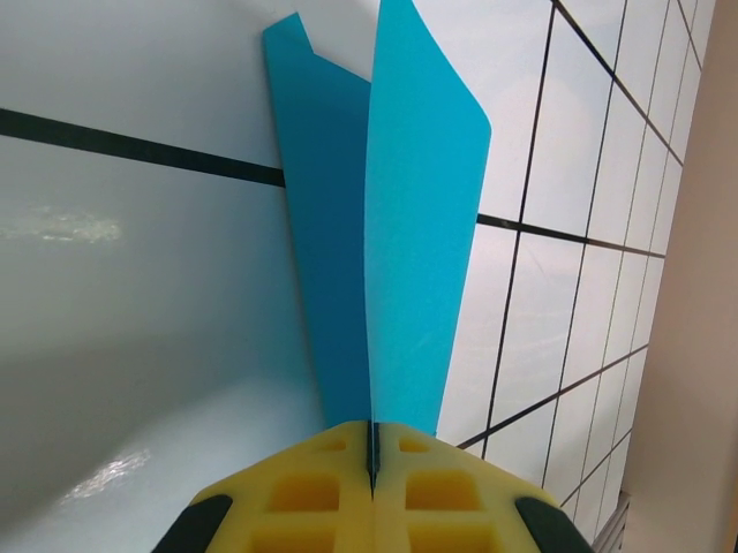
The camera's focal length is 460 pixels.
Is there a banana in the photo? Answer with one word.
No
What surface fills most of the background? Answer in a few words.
Glossy white tiles with dark lines
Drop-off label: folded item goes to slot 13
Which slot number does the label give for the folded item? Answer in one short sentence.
The label gives slot 13.
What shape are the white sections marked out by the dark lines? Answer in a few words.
Rectangular or square
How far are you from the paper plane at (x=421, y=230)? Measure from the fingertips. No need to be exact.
7 cm.
